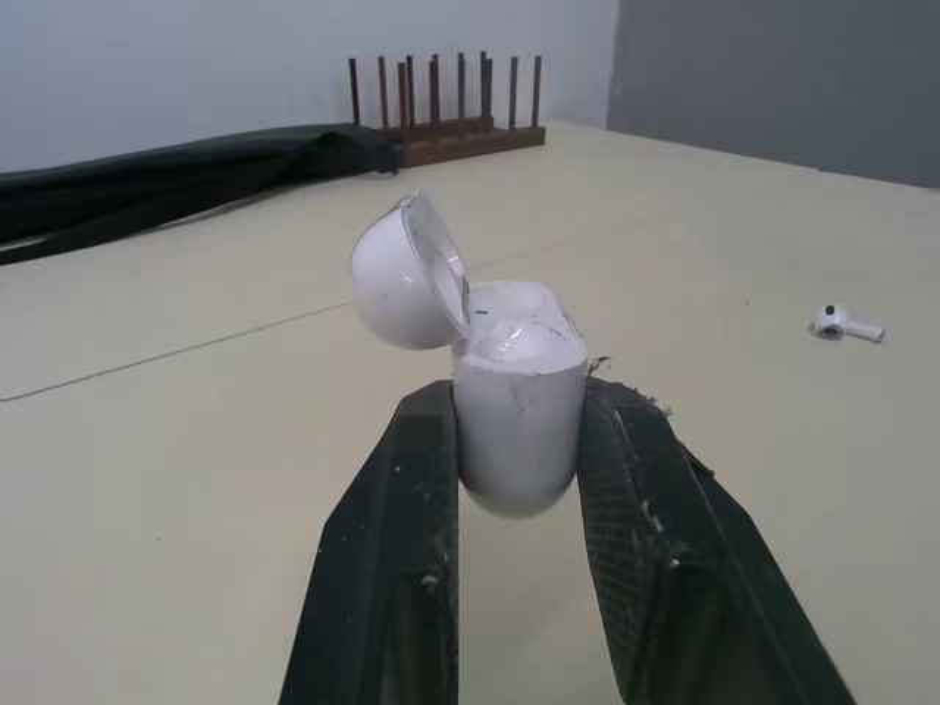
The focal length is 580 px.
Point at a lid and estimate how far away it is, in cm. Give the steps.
Location: (406, 268)
Endpoints: (380, 221), (435, 346)
Size in the image = sqrt((435 - 380)^2 + (346 - 221)^2) = 137 px
Actual size ≈ 2.0 cm
Distance from the camera = focal length * actual size / size in the image = 580 * 2.0 / 137 = 8.5 cm
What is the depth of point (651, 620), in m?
0.06
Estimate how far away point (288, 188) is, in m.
0.54
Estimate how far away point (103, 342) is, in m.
0.29
